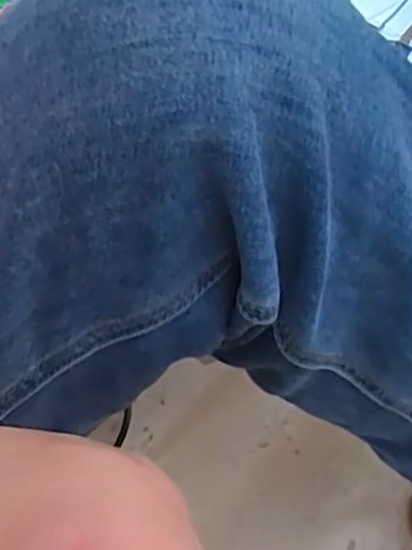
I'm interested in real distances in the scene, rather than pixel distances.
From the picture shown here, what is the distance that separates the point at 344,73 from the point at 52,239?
10.9 centimetres

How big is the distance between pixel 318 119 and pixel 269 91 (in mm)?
18

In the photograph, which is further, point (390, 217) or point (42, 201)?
point (390, 217)

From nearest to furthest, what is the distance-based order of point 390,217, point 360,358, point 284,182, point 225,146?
point 225,146, point 284,182, point 390,217, point 360,358

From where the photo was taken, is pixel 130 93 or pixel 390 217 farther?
pixel 390 217

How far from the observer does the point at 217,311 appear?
252 mm

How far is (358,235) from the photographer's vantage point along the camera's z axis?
9.88 inches

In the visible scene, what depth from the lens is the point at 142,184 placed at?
0.208 metres

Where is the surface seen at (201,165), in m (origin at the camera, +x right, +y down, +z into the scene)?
(-0.001, -0.034, 0.205)

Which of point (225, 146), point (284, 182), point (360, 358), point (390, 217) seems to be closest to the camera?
point (225, 146)

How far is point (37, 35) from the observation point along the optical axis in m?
0.210

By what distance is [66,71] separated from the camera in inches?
7.93

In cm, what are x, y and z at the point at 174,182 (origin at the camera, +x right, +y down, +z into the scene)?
(-0.9, -2.9, 20.5)

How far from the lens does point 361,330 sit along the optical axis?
0.291 m

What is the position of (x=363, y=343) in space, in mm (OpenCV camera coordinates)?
(69, 29, 295)

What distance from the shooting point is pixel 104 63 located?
198 mm

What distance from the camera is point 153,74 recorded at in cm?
19.5

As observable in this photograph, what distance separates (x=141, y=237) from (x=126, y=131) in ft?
0.117

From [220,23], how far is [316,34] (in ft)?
0.111

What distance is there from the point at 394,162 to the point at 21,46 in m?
0.132

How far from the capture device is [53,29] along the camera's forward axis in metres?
0.207

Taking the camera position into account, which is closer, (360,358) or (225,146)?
(225,146)

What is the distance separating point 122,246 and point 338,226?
3.15 inches
